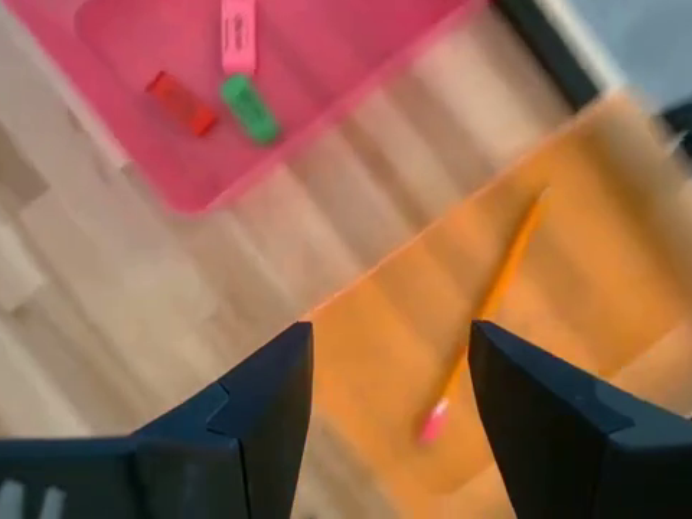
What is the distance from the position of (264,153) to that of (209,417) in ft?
0.928

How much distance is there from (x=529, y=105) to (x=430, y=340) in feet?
0.597

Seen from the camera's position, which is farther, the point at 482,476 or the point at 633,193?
the point at 482,476

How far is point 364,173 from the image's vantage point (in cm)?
32.9

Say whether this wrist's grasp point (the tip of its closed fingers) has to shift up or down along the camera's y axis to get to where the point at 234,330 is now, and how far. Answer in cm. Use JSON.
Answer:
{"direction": "down", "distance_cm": 3.2}

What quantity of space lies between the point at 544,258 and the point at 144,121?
0.972 feet

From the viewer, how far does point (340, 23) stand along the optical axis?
0.323 meters

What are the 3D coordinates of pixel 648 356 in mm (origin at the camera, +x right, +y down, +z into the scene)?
(223, 72, 338)

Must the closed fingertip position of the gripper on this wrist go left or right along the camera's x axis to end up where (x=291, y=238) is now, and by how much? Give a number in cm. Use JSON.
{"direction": "left", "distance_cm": 5.0}

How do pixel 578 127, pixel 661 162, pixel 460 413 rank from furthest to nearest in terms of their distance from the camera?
1. pixel 460 413
2. pixel 578 127
3. pixel 661 162

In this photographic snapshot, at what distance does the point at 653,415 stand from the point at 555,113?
31.4 centimetres

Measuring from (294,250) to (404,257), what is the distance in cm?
7.8

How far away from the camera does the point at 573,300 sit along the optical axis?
33.5 cm

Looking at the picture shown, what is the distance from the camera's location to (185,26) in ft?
1.053

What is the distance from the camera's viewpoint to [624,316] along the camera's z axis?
0.337 metres

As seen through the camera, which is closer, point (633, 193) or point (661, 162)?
point (661, 162)

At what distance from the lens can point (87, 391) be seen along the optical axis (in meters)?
0.330

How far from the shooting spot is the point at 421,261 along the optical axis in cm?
33.2

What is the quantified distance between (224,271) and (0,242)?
0.155 metres

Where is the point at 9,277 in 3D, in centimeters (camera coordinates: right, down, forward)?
(-23.3, 1.2, 32.5)

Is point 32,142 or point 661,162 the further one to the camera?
point 32,142

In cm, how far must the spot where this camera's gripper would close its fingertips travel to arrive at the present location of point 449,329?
23.7

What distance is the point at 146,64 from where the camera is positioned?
12.65 inches

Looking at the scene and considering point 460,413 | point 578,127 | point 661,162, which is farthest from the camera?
point 460,413

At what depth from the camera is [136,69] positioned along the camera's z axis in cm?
32.1

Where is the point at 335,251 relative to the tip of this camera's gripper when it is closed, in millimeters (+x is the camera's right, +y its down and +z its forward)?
(-20, -24, 222)

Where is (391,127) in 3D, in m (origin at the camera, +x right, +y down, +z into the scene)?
(0.032, -0.093, 0.328)
